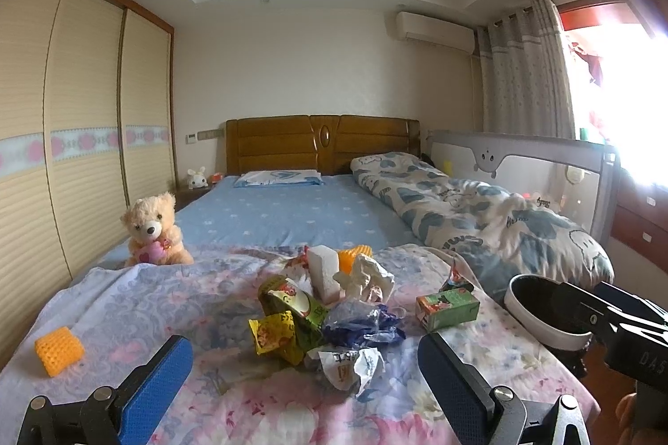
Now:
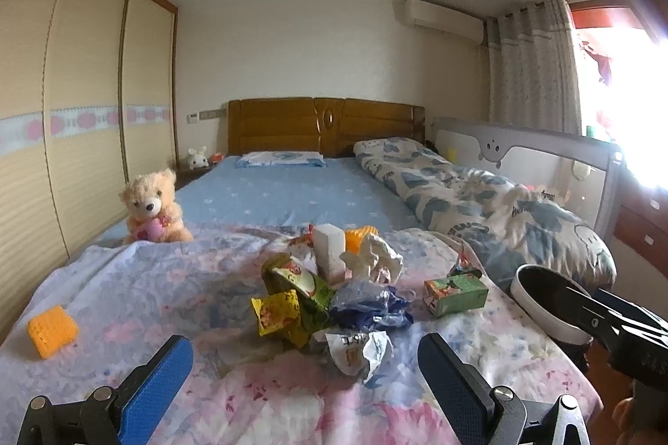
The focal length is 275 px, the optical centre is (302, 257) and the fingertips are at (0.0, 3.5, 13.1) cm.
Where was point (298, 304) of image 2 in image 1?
[294, 324]
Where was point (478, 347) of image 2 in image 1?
[470, 360]
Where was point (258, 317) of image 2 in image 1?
[256, 337]
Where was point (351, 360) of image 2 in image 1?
[343, 376]
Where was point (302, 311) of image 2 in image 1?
[297, 331]
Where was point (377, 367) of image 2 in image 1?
[368, 382]
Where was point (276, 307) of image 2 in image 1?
[272, 328]
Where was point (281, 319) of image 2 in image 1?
[277, 339]
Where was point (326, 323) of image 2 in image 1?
[320, 341]
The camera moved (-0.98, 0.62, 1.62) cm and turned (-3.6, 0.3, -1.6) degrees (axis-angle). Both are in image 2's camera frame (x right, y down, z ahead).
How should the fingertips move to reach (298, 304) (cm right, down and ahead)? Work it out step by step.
Match in image 1: (294, 324)
Lens distortion: small
Without the rotation = (294, 324) rotated by (3.6, -0.3, 1.6) degrees = (291, 306)
Disparity in x = 291 - 298 = -7 px, too small to triangulate
Depth by eye: about 31.0 cm
Right of the camera = (x - centre x) * depth / focal length = (298 - 302) * 31.0 / 275 = -0.5 cm
Down from the camera = (y - centre y) * depth / focal length = (304 - 257) * 31.0 / 275 = 5.3 cm
From the fingertips = (right, down, depth) - fingertips = (-0.5, 5.3, 31.0) - (0.0, 3.5, 13.1) = (-0.5, 1.8, 17.9) cm
Is that point where the fingertips would close? no
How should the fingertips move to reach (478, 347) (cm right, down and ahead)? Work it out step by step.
Match in image 1: (470, 360)
Lens distortion: too large to triangulate
Depth by eye: about 26.3 cm
Right of the camera: about 20.8 cm
Down from the camera: about 10.7 cm
From the fingertips = (right, down, depth) - fingertips = (20.8, 10.7, 26.3) - (0.0, 3.5, 13.1) = (20.8, 7.2, 13.2) cm
Is that point where the fingertips would close? no
